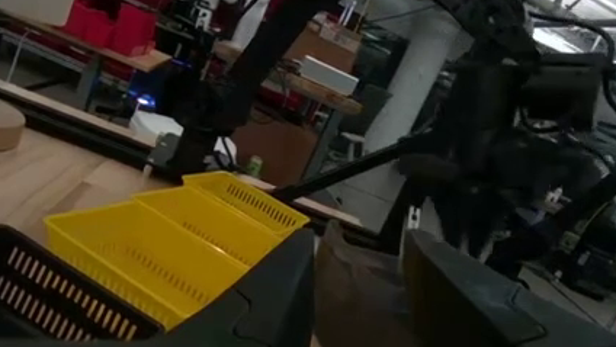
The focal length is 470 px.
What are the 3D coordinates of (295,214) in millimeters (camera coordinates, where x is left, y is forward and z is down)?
(16, 616, 53)

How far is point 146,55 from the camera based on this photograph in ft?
7.532

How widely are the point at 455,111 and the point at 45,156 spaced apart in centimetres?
53.8

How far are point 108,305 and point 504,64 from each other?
16.74 inches

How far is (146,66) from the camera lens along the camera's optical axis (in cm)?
217.9

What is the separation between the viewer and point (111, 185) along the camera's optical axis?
0.644 m

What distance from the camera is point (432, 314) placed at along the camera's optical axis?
0.284 ft

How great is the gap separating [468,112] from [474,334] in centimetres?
44.8

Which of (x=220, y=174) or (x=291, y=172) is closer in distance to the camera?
(x=220, y=174)

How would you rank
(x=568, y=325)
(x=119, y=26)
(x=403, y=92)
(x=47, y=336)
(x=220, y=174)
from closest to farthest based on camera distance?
(x=568, y=325) → (x=47, y=336) → (x=220, y=174) → (x=119, y=26) → (x=403, y=92)

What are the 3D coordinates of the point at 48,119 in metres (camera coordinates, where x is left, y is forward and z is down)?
(0.395, 0.723, -0.082)

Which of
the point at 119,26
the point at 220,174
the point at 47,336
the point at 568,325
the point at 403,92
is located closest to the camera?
the point at 568,325

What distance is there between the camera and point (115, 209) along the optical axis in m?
0.446

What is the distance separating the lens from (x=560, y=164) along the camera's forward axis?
44.2 centimetres

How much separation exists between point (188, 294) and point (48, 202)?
207 mm

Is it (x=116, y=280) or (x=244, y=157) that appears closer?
(x=116, y=280)

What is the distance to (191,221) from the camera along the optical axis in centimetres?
57.0

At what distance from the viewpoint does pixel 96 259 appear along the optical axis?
1.204 feet

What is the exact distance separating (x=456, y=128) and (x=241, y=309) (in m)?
0.464

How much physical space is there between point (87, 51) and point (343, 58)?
1.263 meters

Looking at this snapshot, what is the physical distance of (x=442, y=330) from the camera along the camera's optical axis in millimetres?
82

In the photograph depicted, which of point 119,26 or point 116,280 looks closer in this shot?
point 116,280

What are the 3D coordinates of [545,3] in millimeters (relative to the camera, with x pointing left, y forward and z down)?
(-2075, 4015, -1485)
